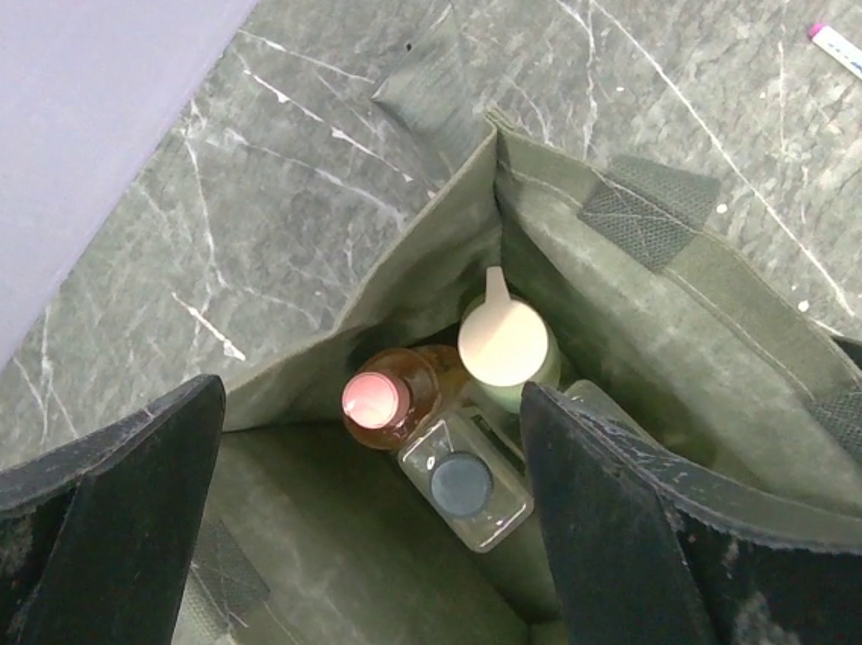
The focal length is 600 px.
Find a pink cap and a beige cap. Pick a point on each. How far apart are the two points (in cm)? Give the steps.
Pink cap: at (374, 395), depth ≈ 31.3 cm
Beige cap: at (503, 338), depth ≈ 32.0 cm
Difference across the image ≈ 7.6 cm
Depth difference = 32.0 - 31.3 = 0.7 cm
Straight-line distance = sqrt(difference across the image^2 + depth difference^2) = sqrt(7.6^2 + 0.7^2) = 7.6 cm
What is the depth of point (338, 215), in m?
0.553
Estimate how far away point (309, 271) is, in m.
0.553
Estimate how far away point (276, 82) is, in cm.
58.8
